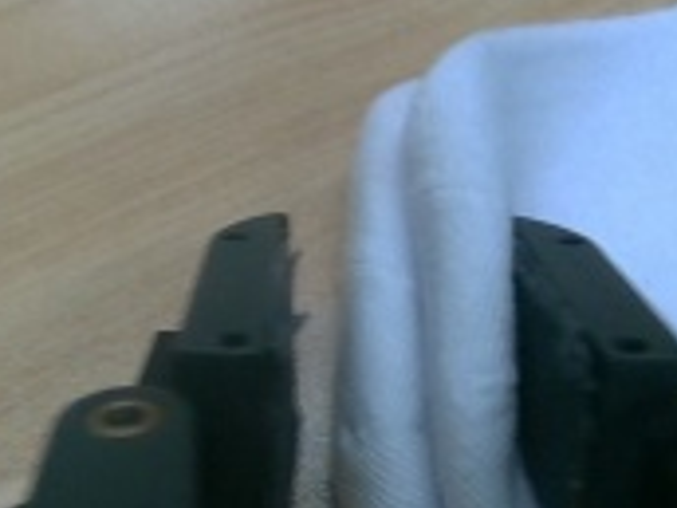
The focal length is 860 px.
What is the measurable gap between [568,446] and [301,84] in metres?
0.078

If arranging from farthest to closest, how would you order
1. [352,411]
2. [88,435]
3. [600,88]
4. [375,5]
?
[375,5] → [600,88] → [352,411] → [88,435]

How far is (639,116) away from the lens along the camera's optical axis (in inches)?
4.63

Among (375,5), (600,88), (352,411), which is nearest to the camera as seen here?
(352,411)

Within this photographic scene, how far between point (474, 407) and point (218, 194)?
0.058 meters

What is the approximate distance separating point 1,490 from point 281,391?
50mm

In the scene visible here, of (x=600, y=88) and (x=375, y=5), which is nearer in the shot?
(x=600, y=88)

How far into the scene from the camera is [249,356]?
0.248 feet

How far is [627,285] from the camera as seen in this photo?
3.31 inches

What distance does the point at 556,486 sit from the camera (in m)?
0.079

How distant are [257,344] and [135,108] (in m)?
0.068

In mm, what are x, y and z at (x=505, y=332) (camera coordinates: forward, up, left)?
(89, -8, -17)

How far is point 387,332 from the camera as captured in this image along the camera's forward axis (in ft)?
0.301

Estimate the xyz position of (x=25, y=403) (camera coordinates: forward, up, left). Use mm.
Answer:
(112, -20, 41)

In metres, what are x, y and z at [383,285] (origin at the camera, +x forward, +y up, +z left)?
(0.095, -0.004, -0.005)

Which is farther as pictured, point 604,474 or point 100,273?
point 100,273

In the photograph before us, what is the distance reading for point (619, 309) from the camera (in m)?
0.080

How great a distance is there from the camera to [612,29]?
12.6 centimetres

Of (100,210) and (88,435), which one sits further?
(100,210)

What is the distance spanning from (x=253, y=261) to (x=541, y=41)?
0.176ft

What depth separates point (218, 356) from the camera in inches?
2.98

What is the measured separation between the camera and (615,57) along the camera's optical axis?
0.123 meters

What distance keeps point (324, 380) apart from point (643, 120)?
57mm
